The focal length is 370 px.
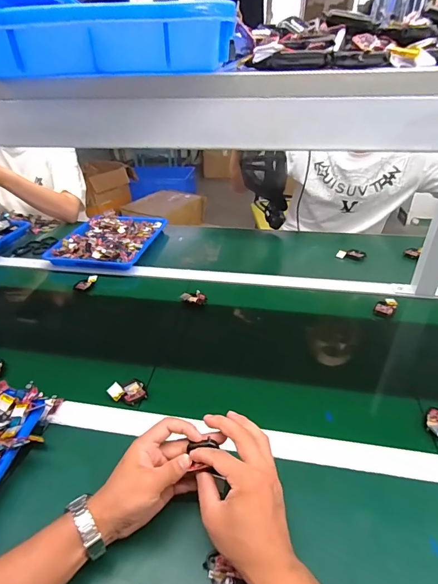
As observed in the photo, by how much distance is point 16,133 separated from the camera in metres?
0.338

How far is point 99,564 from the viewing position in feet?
1.161

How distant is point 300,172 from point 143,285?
55.6cm

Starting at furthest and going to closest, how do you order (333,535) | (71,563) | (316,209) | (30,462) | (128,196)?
(128,196)
(316,209)
(30,462)
(333,535)
(71,563)

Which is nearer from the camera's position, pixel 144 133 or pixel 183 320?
pixel 144 133

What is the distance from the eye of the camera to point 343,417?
55.3 centimetres

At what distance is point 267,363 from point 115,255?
2.197 feet

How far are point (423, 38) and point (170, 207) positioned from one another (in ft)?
7.515

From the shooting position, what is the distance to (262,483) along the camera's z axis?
1.103 ft

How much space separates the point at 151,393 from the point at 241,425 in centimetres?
21.1

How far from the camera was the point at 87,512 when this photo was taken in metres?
0.348

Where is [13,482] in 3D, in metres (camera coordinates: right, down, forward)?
(-0.251, 0.232, 0.430)

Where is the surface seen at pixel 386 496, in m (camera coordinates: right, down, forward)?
(0.189, 0.232, 0.418)

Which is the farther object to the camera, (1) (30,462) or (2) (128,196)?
(2) (128,196)

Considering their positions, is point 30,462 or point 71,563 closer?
point 71,563

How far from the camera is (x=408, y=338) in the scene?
0.846 meters

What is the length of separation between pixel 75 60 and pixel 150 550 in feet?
1.510

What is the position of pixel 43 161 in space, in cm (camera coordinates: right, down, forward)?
(-55.2, -40.7, 116.0)

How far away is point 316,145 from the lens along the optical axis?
328 millimetres

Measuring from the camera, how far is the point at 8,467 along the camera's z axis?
1.388 ft

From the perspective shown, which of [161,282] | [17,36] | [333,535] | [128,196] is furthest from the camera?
[128,196]

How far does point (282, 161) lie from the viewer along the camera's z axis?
3.047ft

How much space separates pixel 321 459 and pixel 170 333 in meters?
0.937
